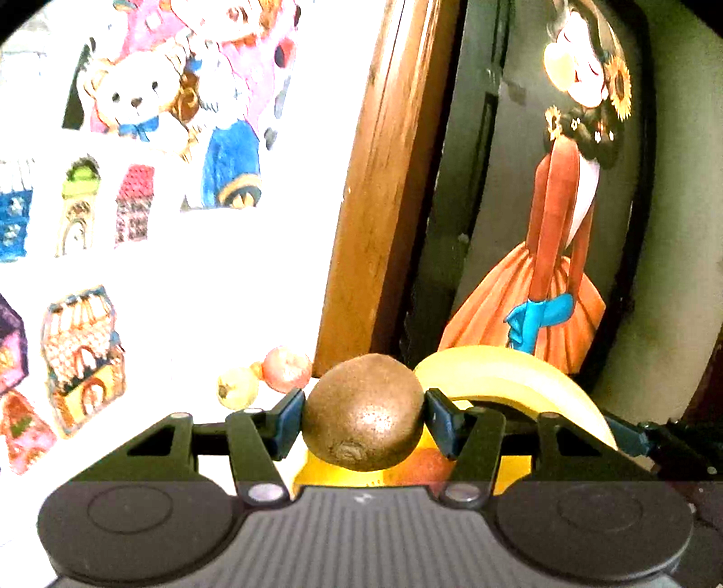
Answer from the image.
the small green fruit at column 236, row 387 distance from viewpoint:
36.3 cm
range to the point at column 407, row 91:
36.2 cm
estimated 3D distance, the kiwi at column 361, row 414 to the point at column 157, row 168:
23.1 cm
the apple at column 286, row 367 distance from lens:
41.8 cm
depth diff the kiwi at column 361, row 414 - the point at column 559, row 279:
-63.6 cm
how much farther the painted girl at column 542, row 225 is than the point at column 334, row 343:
20.6 cm
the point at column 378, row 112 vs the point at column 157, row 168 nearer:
the point at column 157, row 168
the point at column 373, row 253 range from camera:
43.4 cm
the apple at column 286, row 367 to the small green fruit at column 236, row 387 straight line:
7.5 cm
